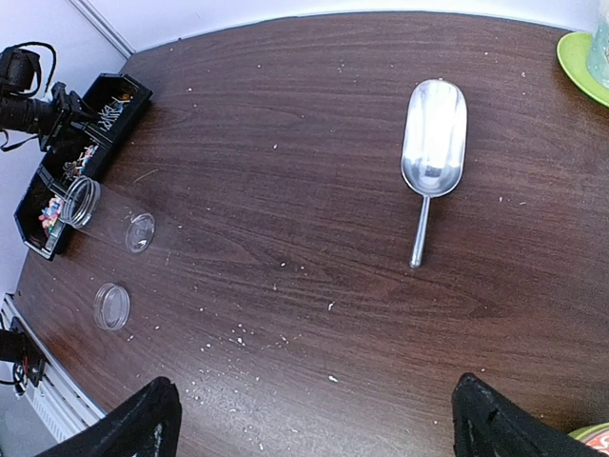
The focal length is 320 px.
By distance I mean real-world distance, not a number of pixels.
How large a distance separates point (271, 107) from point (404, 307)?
1.014 ft

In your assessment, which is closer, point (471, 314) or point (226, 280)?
point (471, 314)

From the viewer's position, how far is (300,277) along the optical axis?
0.318m

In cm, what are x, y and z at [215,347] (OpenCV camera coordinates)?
(-10.0, 12.9, 31.9)

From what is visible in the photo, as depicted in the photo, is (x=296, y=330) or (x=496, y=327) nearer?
(x=496, y=327)

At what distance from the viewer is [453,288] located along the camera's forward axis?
26.5 centimetres

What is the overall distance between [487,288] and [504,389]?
93 mm

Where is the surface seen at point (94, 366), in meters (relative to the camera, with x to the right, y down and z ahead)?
(-0.311, 0.203, 0.366)

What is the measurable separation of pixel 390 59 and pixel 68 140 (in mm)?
542

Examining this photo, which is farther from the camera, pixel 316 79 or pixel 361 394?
pixel 316 79

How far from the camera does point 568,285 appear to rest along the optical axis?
226mm

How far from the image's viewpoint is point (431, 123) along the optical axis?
10.71 inches

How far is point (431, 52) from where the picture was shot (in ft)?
1.212

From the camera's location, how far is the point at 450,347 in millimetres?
248

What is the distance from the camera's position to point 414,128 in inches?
10.87

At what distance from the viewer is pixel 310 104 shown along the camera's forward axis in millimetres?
399

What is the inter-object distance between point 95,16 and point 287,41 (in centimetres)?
59.4

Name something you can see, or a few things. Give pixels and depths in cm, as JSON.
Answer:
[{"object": "metal scoop", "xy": [433, 133], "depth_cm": 27.2}]
